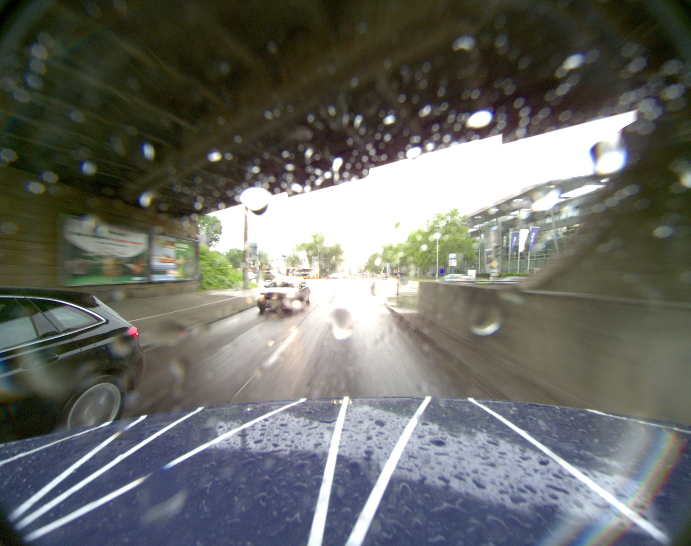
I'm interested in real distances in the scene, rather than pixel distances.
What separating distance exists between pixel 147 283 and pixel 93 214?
3.89 meters

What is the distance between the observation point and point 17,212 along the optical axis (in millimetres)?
7702

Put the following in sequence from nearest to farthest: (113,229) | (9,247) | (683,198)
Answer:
(683,198) < (9,247) < (113,229)

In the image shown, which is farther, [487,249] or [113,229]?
[487,249]

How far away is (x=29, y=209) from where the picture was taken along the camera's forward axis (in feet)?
26.4

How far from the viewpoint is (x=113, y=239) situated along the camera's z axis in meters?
10.9

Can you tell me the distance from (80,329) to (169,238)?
537 inches

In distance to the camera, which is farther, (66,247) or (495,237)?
(495,237)

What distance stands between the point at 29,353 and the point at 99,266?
1160 centimetres

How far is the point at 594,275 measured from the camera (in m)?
4.39

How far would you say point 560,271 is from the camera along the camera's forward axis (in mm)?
4598

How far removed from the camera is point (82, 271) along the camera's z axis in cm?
961

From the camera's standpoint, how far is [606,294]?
440 cm

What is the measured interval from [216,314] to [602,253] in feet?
37.5

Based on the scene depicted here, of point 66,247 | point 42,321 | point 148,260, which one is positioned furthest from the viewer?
point 148,260

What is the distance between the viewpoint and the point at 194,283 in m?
16.8

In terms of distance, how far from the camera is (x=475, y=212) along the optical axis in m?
63.4

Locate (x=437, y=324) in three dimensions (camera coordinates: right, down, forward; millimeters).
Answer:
(2184, 1178, 5868)

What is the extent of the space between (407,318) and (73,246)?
12.8 m

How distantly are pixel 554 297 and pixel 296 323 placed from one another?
267 inches

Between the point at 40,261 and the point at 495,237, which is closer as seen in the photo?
the point at 40,261

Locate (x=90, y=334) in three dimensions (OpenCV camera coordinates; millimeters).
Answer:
(-2494, 574, 2359)

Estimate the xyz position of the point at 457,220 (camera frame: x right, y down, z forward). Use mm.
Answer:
(25009, -12562, 54879)
